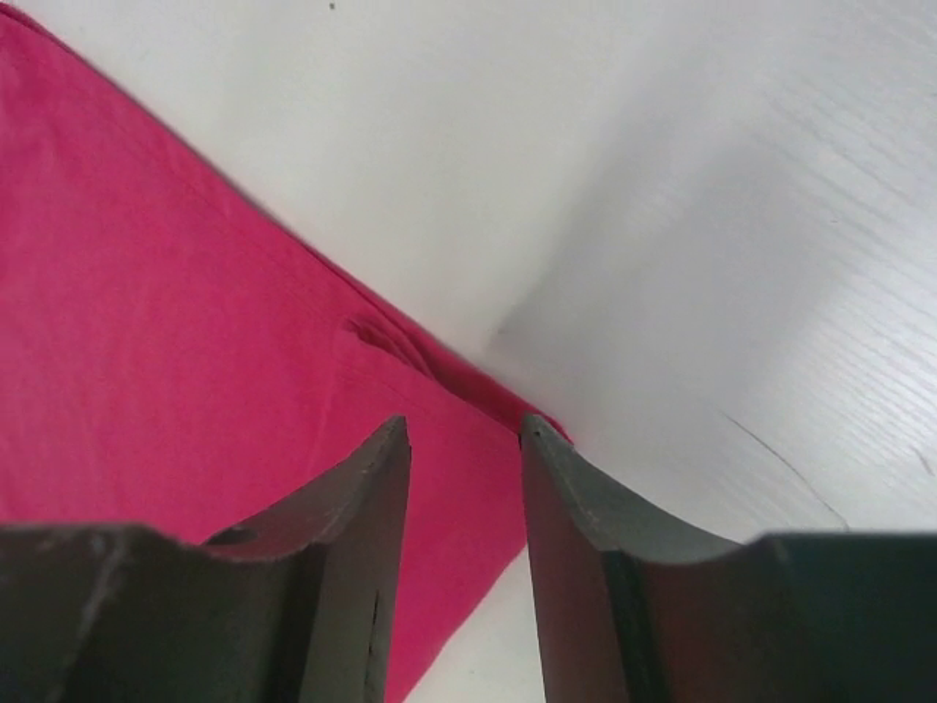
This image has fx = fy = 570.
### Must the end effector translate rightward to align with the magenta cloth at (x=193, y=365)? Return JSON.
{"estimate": false}

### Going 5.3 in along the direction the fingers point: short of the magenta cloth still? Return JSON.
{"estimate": false}

